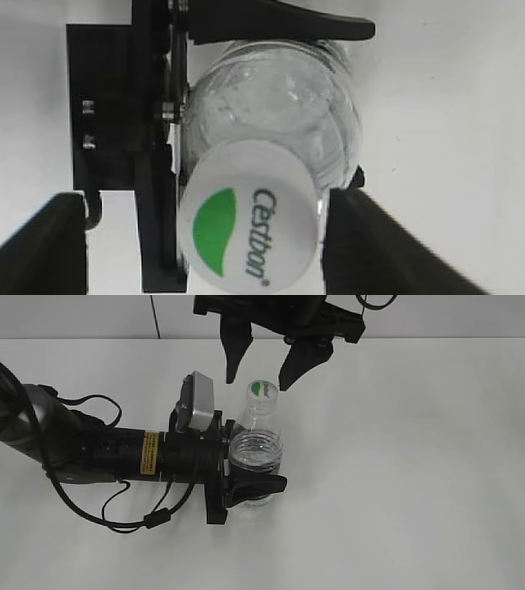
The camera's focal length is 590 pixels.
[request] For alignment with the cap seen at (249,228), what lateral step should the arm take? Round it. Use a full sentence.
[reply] Relative to the jaws, the side-to-side position of the cap seen at (249,228) is 1 cm to the right.
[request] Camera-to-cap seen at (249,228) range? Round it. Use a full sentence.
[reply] The picture puts the cap seen at (249,228) at a depth of 13 cm.
